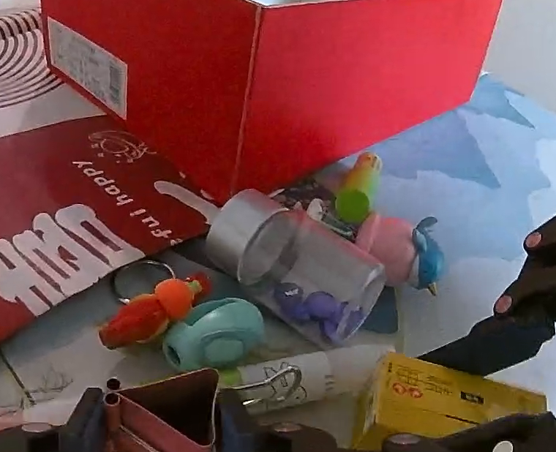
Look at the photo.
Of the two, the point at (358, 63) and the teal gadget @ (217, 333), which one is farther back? The point at (358, 63)
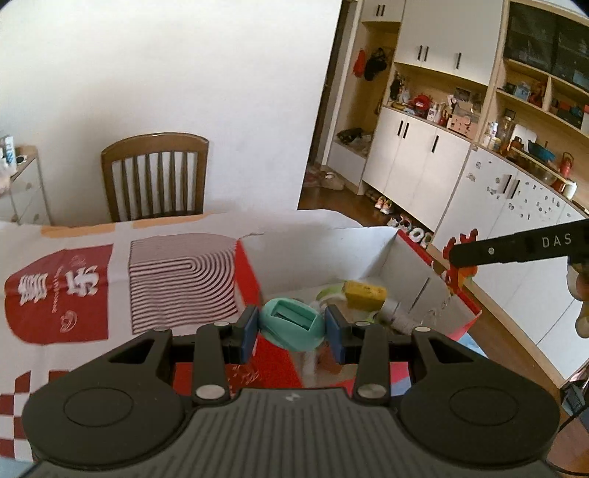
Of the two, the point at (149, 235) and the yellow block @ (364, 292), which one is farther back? The point at (149, 235)
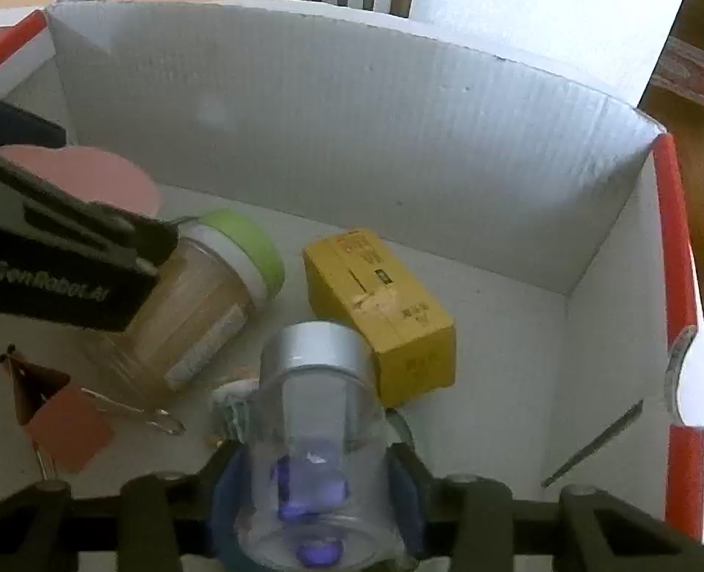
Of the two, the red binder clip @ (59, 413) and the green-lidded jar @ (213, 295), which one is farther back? The green-lidded jar
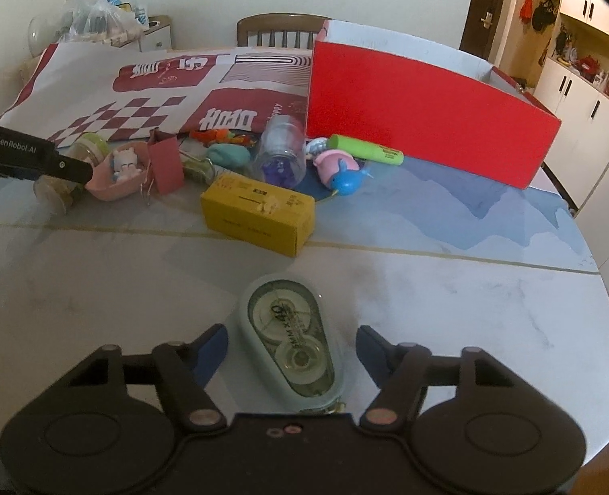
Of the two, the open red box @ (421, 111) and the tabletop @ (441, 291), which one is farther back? The open red box
